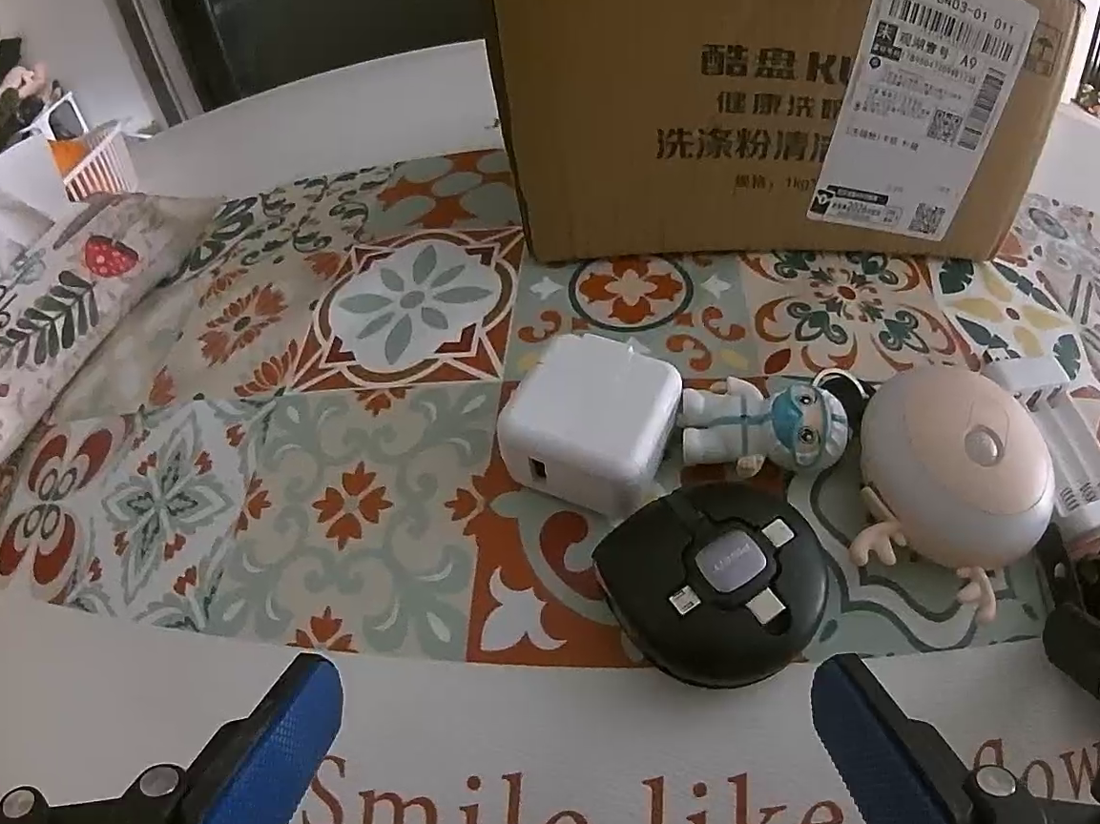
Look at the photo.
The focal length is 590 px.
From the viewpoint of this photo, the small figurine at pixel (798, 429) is 16 cm away.
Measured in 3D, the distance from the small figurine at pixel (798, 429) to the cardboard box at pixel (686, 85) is 12 cm.
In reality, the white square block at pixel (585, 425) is 4 cm wide.
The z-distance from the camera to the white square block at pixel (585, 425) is 16 cm.
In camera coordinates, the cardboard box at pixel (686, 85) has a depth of 16 cm.
